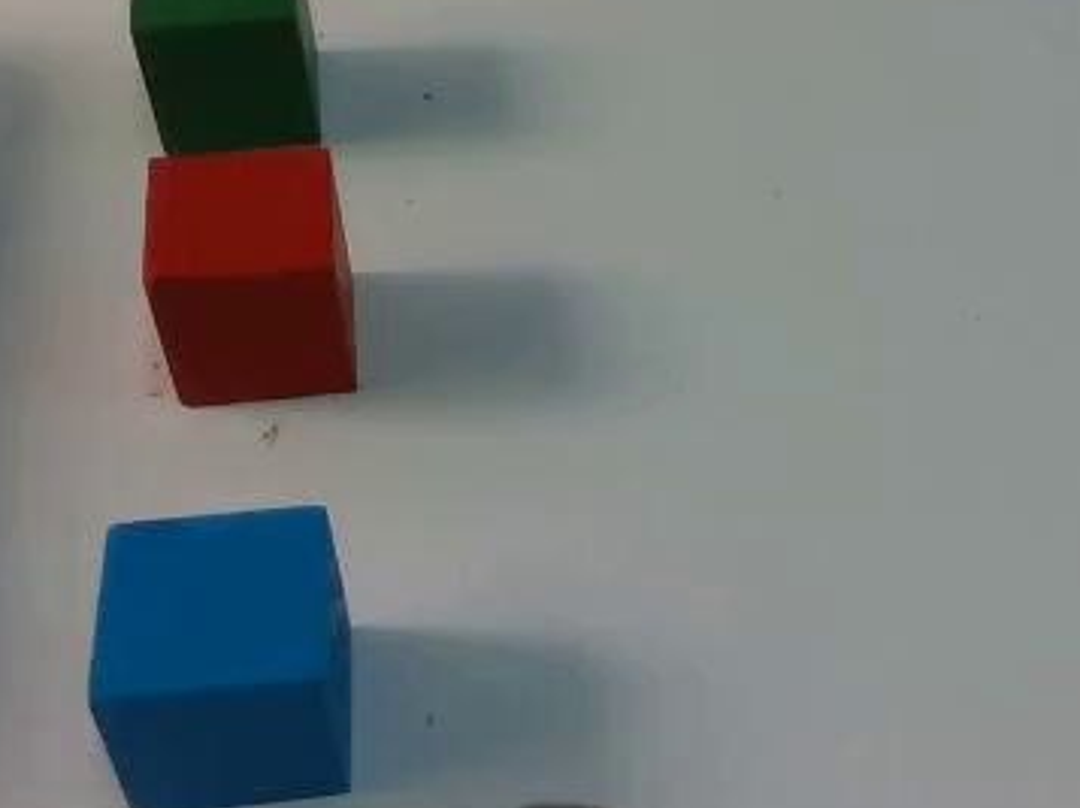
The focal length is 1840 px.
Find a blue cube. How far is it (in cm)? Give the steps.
Position in the image: (222, 661)
Opposite edges: (205, 515), (232, 807)
Size in the image = √((232 − 205)² + (807 − 515)²) = 293 px
Actual size ≈ 6.8 cm
Distance from the camera = focal length × actual size / size in the image = 1840 × 6.8 / 293 = 42.7 cm
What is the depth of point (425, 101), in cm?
61.0
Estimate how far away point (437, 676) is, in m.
0.459
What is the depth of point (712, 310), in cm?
54.7
